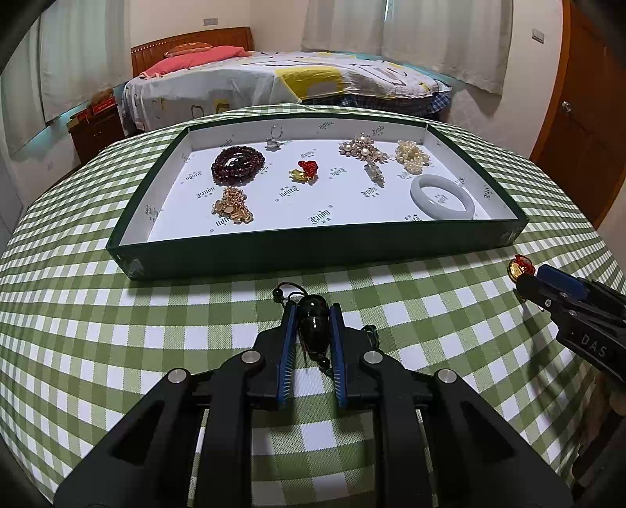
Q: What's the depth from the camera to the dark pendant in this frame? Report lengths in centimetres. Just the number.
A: 10.9
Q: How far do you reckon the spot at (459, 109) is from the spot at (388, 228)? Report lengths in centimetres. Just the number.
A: 173.4
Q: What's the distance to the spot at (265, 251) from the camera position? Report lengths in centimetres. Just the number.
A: 13.0
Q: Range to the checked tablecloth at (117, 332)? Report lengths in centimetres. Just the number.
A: 10.8
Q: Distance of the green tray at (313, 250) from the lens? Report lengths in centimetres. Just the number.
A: 13.5
